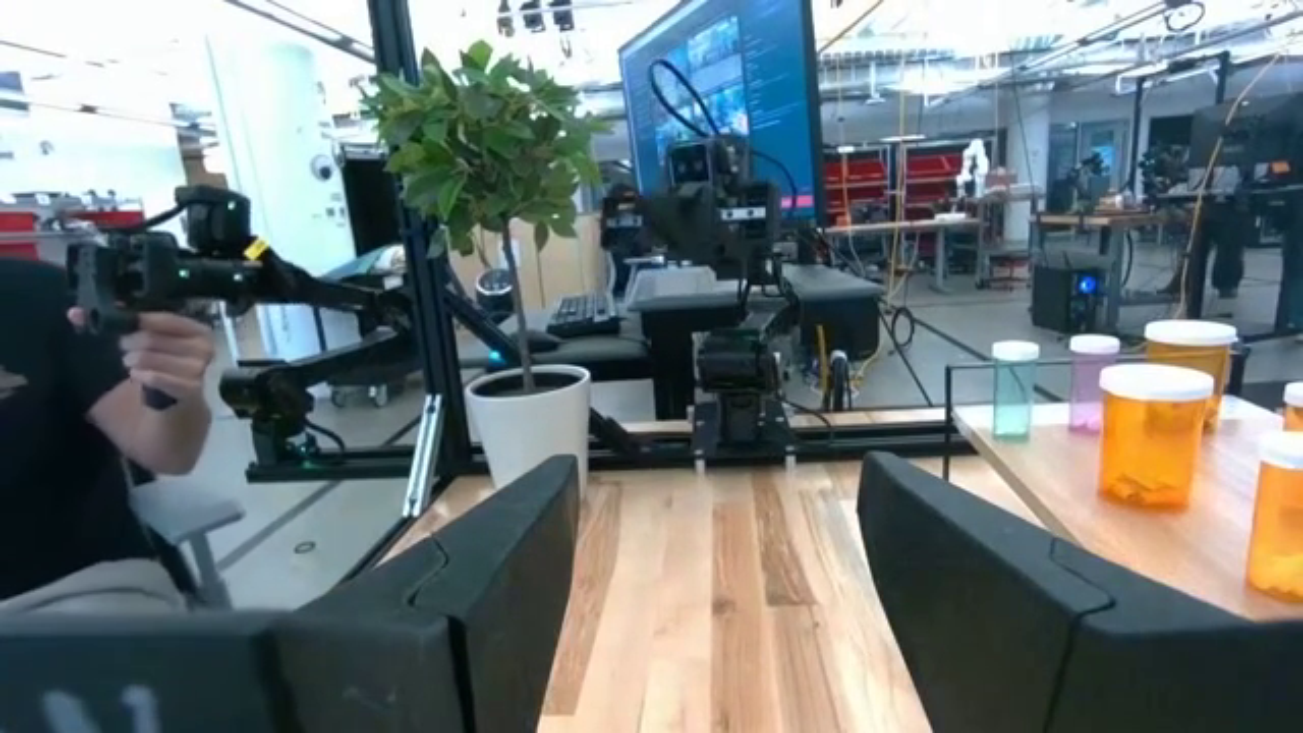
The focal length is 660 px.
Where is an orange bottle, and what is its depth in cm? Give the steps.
Location: (1153, 432)
Opposite edges: (1139, 508), (1159, 365)
Size in the image = √((1159 − 1139)² + (508 − 365)²) = 144 px
True size ≈ 7.2 cm
Distance = focal length × true size / size in the image = 660 × 7.2 / 144 = 33.0 cm
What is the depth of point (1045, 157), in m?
4.699
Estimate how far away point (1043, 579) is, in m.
0.064
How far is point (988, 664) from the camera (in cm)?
7.2
